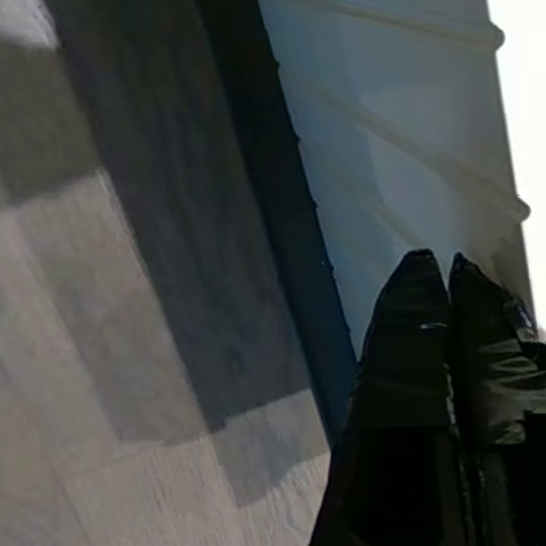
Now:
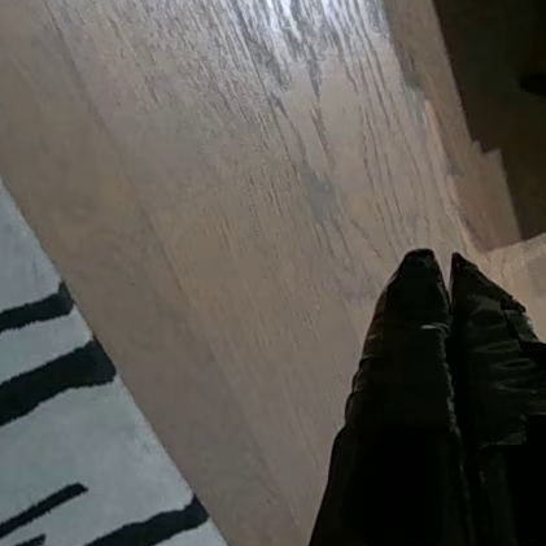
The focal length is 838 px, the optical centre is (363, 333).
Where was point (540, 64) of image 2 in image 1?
out of view
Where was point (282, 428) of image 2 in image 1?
out of view
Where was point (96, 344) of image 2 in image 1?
out of view
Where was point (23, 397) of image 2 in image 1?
out of view
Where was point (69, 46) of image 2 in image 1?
out of view
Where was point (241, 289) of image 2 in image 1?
out of view
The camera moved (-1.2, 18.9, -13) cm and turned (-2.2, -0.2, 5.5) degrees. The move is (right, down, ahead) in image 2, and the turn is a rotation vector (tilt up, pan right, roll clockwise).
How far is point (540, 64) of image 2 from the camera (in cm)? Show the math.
Same point in image 1: out of view, so can't triangulate
Depth by eye ≈ 74.7 cm
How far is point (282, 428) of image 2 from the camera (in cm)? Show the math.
Same point in image 1: out of view, so can't triangulate
Depth by eye ≈ 80.3 cm
